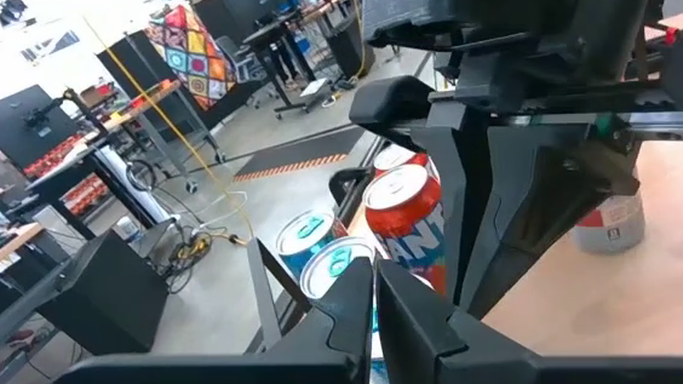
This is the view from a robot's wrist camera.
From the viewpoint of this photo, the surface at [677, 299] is 26.0 centimeters away.
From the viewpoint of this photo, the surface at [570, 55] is 13.0 centimeters away.
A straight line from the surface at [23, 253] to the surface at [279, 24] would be 304.8 centimeters long.
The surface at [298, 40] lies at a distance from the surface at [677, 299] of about 492.2 centimeters.
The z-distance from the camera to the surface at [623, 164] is 13.7 centimeters.
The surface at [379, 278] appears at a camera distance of 9.2 centimeters.
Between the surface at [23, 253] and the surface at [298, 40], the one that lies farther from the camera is the surface at [298, 40].
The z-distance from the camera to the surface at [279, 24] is 411.6 centimeters.
